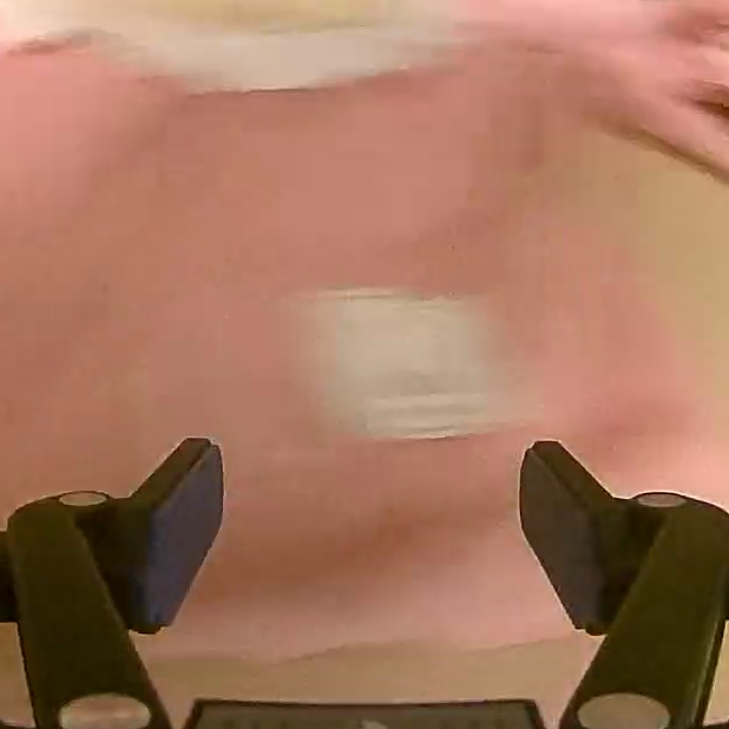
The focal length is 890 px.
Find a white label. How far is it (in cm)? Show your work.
Location: (411, 366)
Endpoints: (401, 292), (419, 437)
Span in pixels = sqrt((419 - 401)**2 + (437 - 292)**2) = 146 px
Real span ~ 4.0 cm
Distance from the camera = focal length * real span / span in pixels = 890 * 4.0 / 146 = 24.4 cm
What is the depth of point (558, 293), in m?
0.271
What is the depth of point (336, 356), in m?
0.225
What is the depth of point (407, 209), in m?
0.257
